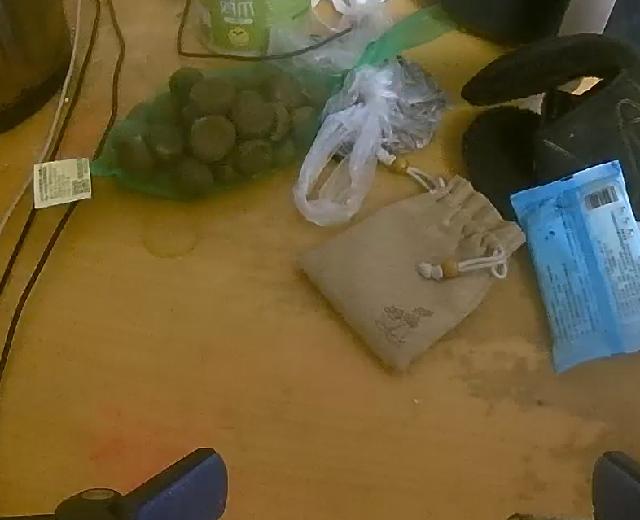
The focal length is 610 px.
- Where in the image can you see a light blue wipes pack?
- (593, 255)
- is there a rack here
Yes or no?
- No.
